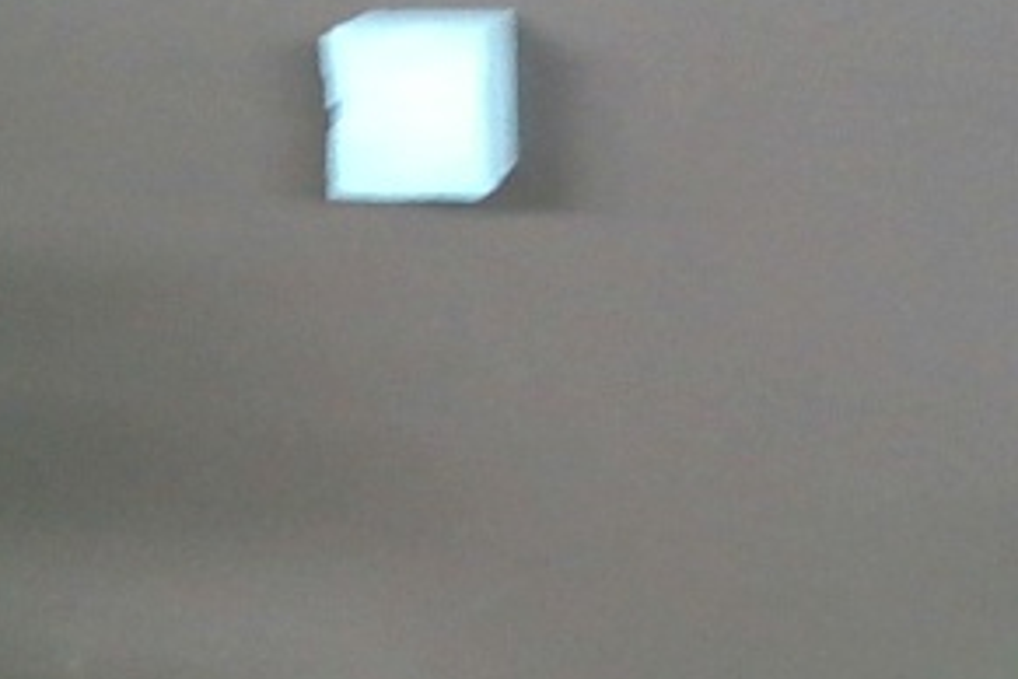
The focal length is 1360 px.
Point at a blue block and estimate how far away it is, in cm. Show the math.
Position in the image: (421, 103)
Opposite edges: (327, 106), (515, 106)
Size in pixels = 515 − 327 = 188 px
True size ≈ 7.2 cm
Depth = focal length × true size ÷ size in pixels = 1360 × 7.2 ÷ 188 = 52.1 cm
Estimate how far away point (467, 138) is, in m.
0.494
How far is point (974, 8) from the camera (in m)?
0.512
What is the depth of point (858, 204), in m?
0.539
